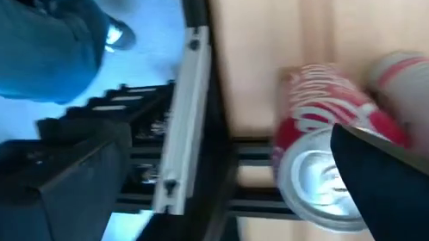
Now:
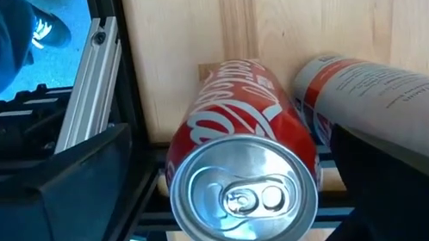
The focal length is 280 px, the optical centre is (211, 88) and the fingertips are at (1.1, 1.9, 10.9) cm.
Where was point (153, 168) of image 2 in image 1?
[236, 159]
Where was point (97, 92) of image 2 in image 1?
[197, 94]
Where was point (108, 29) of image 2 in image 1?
[202, 37]
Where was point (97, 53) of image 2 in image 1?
[192, 59]
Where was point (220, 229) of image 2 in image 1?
[320, 204]
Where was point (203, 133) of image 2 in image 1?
[308, 123]
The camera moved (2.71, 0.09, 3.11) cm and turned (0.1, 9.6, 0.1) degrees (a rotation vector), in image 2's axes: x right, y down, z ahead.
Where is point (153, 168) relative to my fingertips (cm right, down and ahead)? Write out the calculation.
Match in image 1: (236, 159)
Lens distortion: small
With the camera's turn undone = (236, 159) rotated by (-0.1, -9.6, -0.1) degrees = (189, 159)
Shift in x = 189 - 153 = 36 px
Pixels from centre = 189 - 211 = -22 px
Depth = (focal length * move right - pixels from centre * move ahead) / shift = (280 * 2.71 - (-22) * 3.11) / 36 = (758.8 - (-68.42)) / 36 = 827.22 / 36 = 23.0 cm
Right of the camera = (x - centre x) * depth / focal length = (153 - 211) * 23.0 / 280 = -4.8 cm
Down from the camera = (y - centre y) * depth / focal length = (168 - 88) * 23.0 / 280 = 6.6 cm
Offset = (right, down, depth) - fingertips = (-4.8, 6.6, 23.0) - (1.1, 1.9, 10.9) = (-5.9, 4.7, 12.1) cm
Between the fingers? no
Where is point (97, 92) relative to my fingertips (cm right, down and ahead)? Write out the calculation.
Match in image 1: (197, 94)
Lens distortion: small
With the camera's turn undone = (197, 94) rotated by (-0.1, -9.6, -0.1) degrees = (149, 95)
Shift in x = 149 - 97 = 52 px
Pixels from centre = 149 - 211 = -62 px
Depth = (focal length * move right - pixels from centre * move ahead) / shift = (280 * 2.71 - (-62) * 3.11) / 52 = (758.8 - (-192.82)) / 52 = 951.62 / 52 = 18.3 cm
Right of the camera = (x - centre x) * depth / focal length = (97 - 211) * 18.3 / 280 = -7.5 cm
Down from the camera = (y - centre y) * depth / focal length = (92 - 88) * 18.3 / 280 = 0.3 cm
Offset = (right, down, depth) - fingertips = (-7.5, 0.3, 18.3) - (1.1, 1.9, 10.9) = (-8.6, -1.6, 7.4) cm
Between the fingers? no
